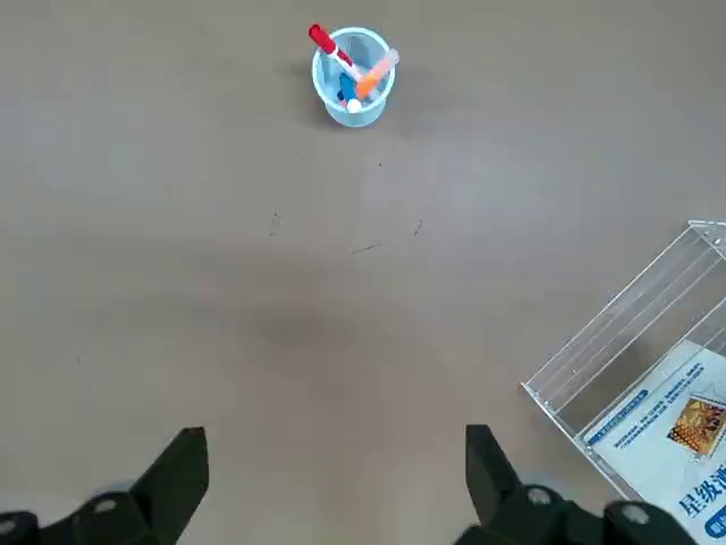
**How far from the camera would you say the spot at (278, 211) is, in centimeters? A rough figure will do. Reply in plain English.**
The range from the camera to the spot at (278, 211) is 60 centimeters.

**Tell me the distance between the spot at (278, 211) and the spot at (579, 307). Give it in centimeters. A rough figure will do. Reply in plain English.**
The Euclidean distance from the spot at (278, 211) to the spot at (579, 307) measures 43 centimeters.

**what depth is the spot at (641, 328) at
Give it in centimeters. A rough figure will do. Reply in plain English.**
The range from the camera to the spot at (641, 328) is 60 centimeters.

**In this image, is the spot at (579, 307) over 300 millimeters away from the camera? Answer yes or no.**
yes

